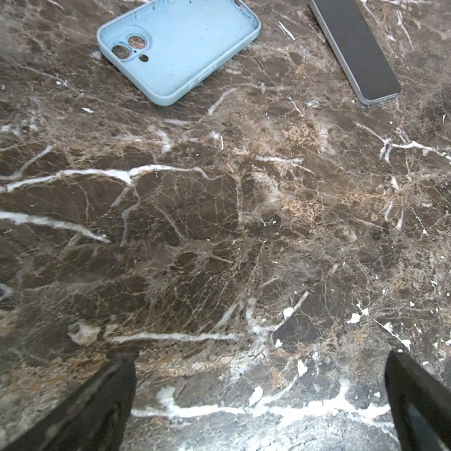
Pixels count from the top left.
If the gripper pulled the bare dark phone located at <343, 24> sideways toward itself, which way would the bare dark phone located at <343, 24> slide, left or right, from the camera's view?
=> Left.
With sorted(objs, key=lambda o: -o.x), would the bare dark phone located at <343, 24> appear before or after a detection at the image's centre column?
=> Before.
